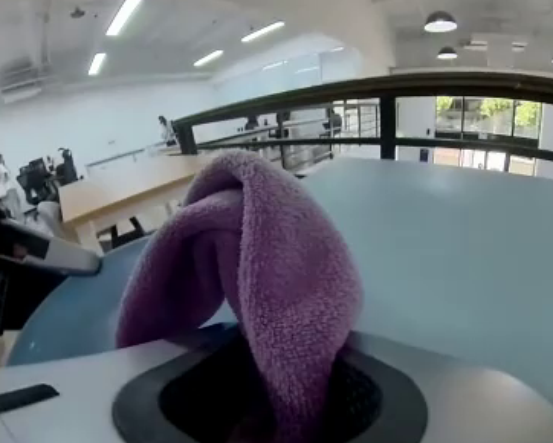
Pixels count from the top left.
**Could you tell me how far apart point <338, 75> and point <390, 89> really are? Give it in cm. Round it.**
Close to 513 centimetres.

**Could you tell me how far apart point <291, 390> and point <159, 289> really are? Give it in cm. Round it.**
Close to 7 centimetres.

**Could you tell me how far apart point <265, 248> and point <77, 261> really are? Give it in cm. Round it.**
Close to 21 centimetres.

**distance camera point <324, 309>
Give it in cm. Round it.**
Point <324, 309> sits about 8 centimetres away.

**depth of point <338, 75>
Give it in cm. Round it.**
Point <338, 75> sits about 472 centimetres away.

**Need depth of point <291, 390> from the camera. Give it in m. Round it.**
I'd say 0.07 metres.

